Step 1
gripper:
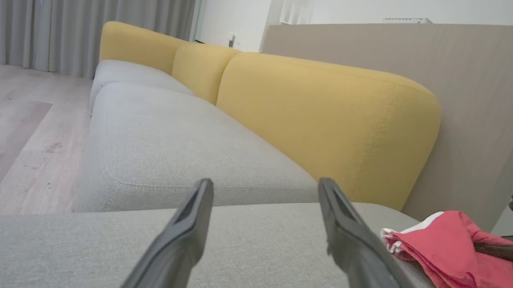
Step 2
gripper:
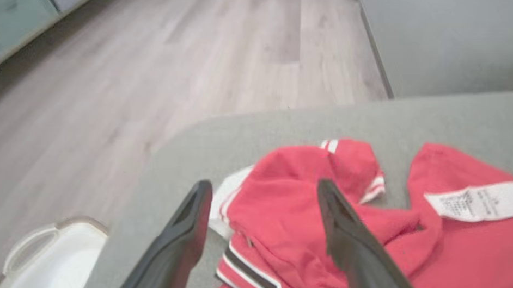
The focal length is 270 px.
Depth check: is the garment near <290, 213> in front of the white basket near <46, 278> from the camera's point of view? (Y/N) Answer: Y
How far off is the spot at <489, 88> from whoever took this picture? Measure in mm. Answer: 417
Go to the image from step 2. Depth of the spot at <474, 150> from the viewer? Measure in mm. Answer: 233
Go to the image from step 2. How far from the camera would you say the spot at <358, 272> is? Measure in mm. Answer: 67
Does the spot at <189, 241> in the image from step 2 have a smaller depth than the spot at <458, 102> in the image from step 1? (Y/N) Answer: Y
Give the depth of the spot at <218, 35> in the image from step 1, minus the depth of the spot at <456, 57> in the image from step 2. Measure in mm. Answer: 2123
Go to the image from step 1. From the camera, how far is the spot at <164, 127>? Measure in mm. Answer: 740
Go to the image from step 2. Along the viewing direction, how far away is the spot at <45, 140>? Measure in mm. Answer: 1051
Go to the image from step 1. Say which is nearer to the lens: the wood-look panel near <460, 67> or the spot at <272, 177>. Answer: spot at <272, 177>
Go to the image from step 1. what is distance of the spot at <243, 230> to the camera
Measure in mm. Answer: 342
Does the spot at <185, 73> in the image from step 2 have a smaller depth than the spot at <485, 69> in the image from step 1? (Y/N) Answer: N
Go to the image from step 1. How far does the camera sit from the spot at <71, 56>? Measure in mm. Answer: 2950
